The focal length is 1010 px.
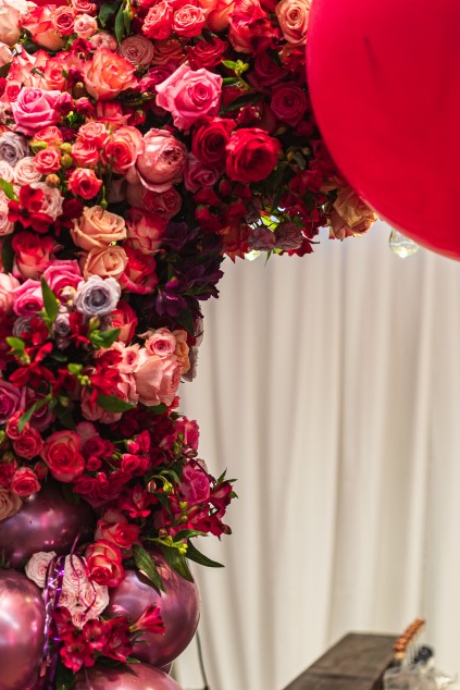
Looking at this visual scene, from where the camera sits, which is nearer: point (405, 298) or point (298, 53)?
point (298, 53)

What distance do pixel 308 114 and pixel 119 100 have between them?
29 centimetres

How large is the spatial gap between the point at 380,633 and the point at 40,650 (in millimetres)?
2998

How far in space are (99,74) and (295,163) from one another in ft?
1.04

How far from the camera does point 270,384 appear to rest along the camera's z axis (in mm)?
4883

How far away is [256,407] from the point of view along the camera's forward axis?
4898 millimetres

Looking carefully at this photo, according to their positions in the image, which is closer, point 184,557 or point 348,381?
point 184,557

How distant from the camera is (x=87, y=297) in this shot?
1.40 meters

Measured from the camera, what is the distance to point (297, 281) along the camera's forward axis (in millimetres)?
4882

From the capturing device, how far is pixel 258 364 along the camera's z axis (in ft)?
16.2

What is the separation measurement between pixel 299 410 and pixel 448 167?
3.68m

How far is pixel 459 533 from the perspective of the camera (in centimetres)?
448

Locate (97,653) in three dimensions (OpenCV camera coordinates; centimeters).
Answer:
(-19, 43, 139)

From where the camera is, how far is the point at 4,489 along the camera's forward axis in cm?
143

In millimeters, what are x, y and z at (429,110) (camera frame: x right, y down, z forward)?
(216, -254, 1121)

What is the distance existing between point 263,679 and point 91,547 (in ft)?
11.7

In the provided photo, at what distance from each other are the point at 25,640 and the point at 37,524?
0.17m

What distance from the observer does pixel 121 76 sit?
151 cm

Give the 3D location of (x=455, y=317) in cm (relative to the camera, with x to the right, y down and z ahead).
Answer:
(101, -12, 460)

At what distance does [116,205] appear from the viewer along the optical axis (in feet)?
5.15

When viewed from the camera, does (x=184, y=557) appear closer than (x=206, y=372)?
Yes
